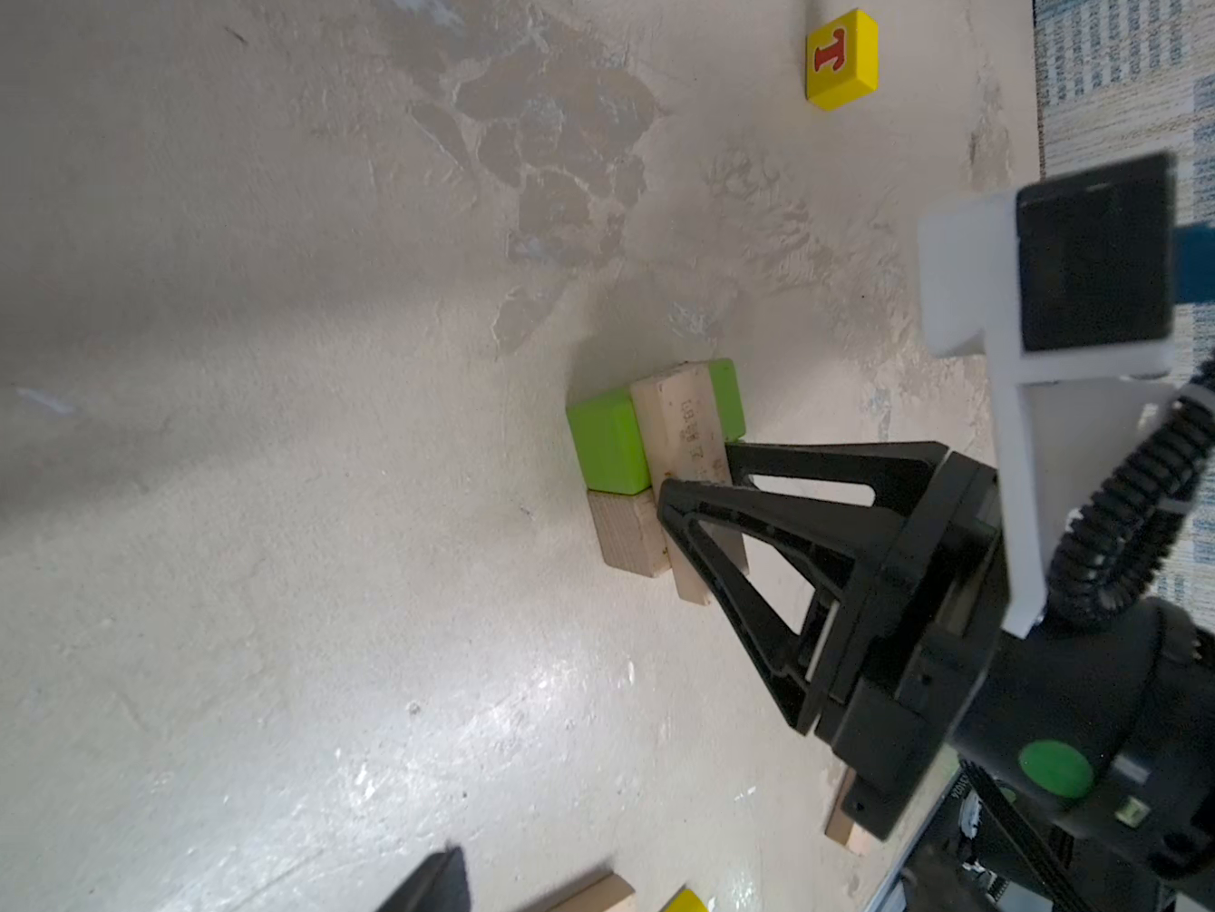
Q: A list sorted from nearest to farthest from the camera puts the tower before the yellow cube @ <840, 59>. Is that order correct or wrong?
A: correct
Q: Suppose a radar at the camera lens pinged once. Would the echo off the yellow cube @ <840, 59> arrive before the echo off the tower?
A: no
